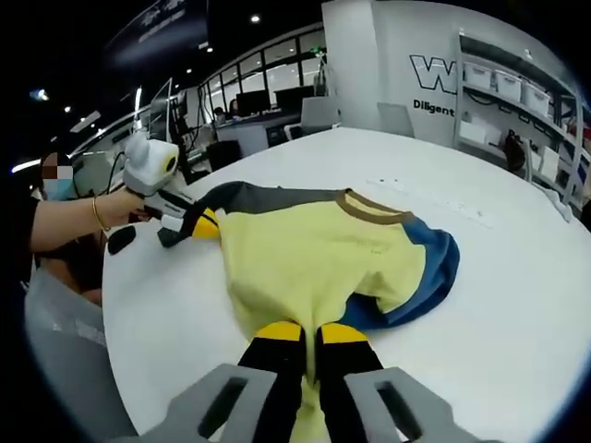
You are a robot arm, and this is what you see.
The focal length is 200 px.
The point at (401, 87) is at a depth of 168.2 cm.
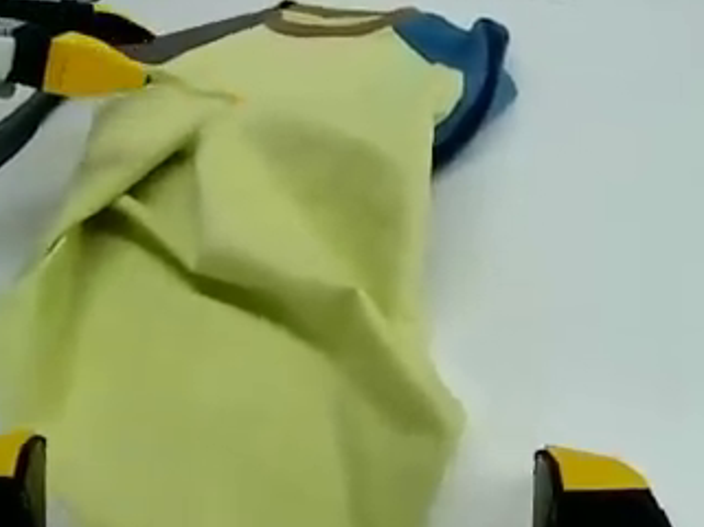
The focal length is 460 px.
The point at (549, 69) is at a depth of 27.3 cm.
